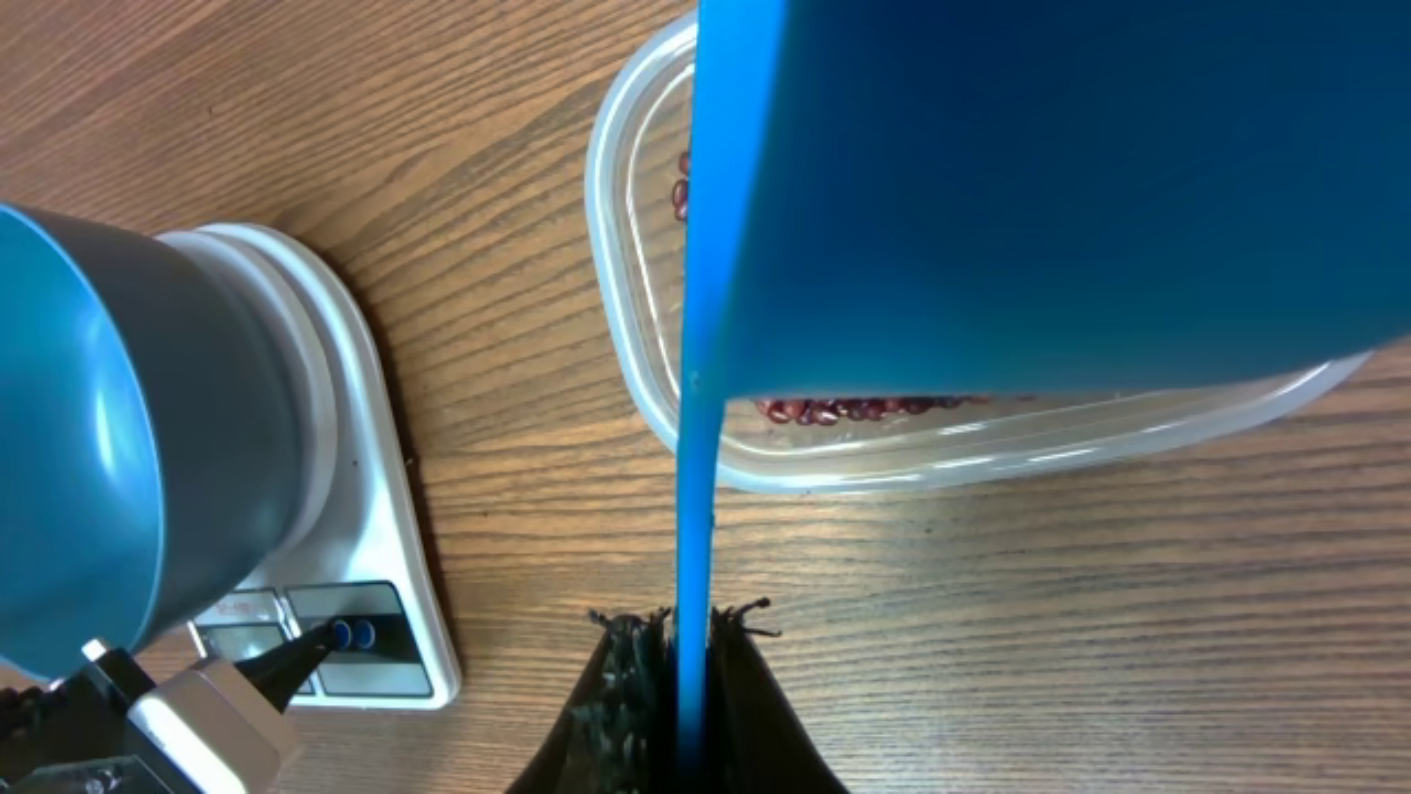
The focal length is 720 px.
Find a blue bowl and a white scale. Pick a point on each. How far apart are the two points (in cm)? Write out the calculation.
Blue bowl: pixel (148, 420), depth ≈ 20.8 cm
White scale: pixel (345, 576), depth ≈ 30.2 cm
Offset in the image plane ≈ 7.1 cm
Depth offset = 30.2 - 20.8 = 9.4 cm
Straight-line distance = sqrt(offset in the image plane^2 + depth offset^2) = sqrt(7.1^2 + 9.4^2) = 11.8 cm
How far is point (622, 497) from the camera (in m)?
0.27
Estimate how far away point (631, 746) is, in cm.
6.1
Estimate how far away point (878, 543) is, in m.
0.24
